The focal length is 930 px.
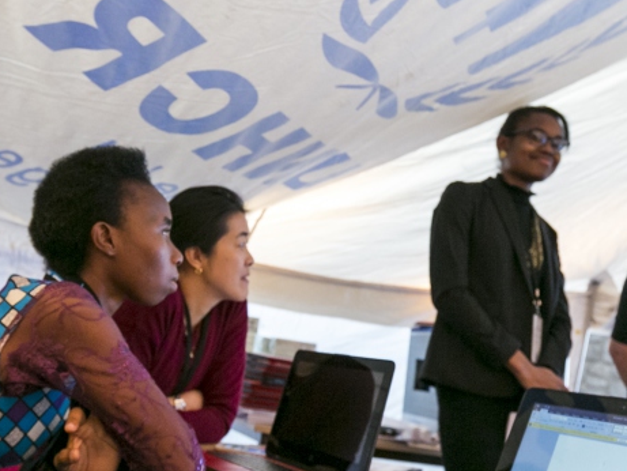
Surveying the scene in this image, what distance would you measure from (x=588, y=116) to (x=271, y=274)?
178 cm

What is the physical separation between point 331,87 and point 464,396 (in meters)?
1.11

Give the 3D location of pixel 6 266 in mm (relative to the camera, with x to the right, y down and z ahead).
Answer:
(-1145, 115, 3394)

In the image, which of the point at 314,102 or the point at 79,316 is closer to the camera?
the point at 79,316

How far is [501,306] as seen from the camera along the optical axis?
9.04 feet

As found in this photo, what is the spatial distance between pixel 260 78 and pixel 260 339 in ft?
5.63

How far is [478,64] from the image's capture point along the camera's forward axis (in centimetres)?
336

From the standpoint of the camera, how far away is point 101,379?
1522mm

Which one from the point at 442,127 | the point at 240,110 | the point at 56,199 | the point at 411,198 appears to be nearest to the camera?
the point at 56,199

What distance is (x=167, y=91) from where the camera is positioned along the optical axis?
2.79 meters

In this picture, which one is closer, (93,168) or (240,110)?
(93,168)

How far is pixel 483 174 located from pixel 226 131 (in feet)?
6.09

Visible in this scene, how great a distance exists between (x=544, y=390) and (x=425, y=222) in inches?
132

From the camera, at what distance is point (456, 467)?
247cm

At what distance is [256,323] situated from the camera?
4392mm

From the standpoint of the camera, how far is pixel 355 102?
3246mm

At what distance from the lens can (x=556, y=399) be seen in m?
1.57

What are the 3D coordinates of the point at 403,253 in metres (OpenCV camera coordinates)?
(0.49, 0.10, 5.13)

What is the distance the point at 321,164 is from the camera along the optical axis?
12.4 ft

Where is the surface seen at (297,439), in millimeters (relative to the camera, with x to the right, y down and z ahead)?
(-41, 486, 2243)

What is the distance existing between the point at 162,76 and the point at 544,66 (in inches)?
64.3

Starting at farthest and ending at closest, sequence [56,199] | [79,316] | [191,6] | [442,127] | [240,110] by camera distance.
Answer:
[442,127]
[240,110]
[191,6]
[56,199]
[79,316]

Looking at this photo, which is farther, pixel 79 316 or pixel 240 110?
pixel 240 110
